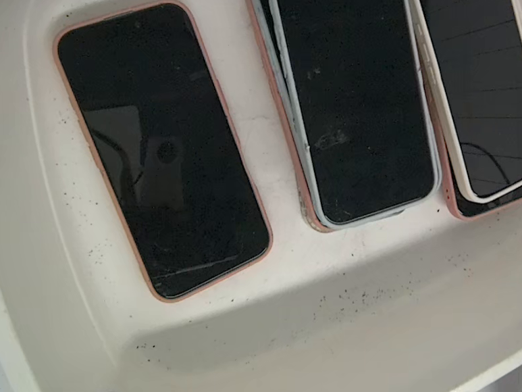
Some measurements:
the phone at x=132, y=59 span across - 7.3 centimeters
distance camera to the phone at x=132, y=59 - 25.2 centimeters
